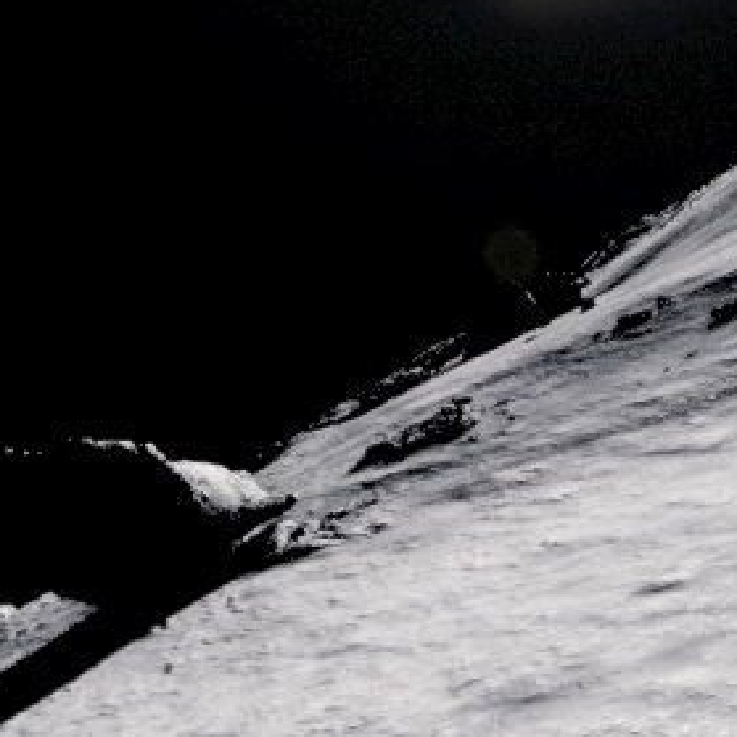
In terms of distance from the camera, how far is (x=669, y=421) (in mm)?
22639

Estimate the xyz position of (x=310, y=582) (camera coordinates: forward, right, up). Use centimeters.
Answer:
(2014, -123, -509)

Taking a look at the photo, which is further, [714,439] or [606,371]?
[606,371]

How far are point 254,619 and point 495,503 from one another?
21.0 ft

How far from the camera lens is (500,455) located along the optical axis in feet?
87.6

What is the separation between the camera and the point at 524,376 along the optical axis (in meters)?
39.1

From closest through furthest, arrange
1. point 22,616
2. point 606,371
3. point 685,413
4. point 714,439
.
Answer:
point 714,439, point 685,413, point 606,371, point 22,616

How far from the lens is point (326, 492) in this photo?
31.3 m

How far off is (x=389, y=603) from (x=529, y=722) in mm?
7815

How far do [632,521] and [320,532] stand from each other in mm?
11660

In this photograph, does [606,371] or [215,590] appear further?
[606,371]

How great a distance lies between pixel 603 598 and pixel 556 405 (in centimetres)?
2040

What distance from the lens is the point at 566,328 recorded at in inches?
1888

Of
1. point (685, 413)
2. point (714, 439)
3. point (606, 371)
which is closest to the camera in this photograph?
point (714, 439)

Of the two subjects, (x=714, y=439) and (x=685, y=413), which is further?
(x=685, y=413)

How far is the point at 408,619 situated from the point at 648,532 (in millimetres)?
4359

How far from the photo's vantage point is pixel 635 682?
7969 mm

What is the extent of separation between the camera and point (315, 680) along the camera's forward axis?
13004 mm

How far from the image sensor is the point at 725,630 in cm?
830

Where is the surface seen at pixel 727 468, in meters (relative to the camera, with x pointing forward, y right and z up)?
(15.88, 7.19, -2.03)

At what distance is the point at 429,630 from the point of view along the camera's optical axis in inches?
517

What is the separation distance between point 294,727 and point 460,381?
123 ft

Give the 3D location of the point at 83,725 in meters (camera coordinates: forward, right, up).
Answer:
(16.35, -5.12, -6.64)
